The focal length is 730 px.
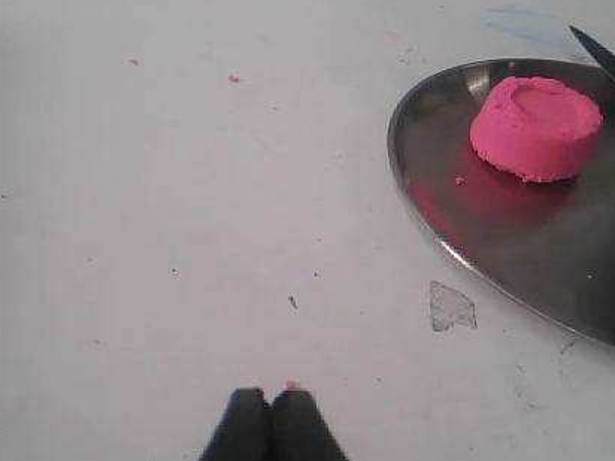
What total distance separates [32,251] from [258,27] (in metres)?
0.265

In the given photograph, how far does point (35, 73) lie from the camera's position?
0.427 metres

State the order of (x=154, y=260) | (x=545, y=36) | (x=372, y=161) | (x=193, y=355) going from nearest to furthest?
1. (x=193, y=355)
2. (x=154, y=260)
3. (x=372, y=161)
4. (x=545, y=36)

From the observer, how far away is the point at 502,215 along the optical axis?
0.395 meters

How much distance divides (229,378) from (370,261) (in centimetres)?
10.0

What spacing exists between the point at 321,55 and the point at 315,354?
0.259 metres

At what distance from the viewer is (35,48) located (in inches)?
17.62

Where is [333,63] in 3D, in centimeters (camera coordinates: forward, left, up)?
(49.4, -1.7, 11.1)

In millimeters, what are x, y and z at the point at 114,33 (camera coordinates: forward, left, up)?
(478, 126, 129)

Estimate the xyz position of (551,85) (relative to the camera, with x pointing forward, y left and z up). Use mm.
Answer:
(442, -141, 84)

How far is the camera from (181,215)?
352mm

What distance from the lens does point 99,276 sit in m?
0.313

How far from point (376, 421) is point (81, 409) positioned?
0.111 metres

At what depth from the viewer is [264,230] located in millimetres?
356

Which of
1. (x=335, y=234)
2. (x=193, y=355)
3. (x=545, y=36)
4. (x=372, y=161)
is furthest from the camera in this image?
(x=545, y=36)

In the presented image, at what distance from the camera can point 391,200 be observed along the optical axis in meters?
0.390

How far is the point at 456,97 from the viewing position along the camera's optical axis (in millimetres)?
472

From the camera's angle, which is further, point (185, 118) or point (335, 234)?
point (185, 118)

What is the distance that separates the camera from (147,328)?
0.296 metres

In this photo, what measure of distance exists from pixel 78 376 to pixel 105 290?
0.151 ft

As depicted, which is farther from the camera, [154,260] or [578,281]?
[578,281]

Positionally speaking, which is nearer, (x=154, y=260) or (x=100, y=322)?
(x=100, y=322)

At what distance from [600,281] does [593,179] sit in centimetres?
8.9
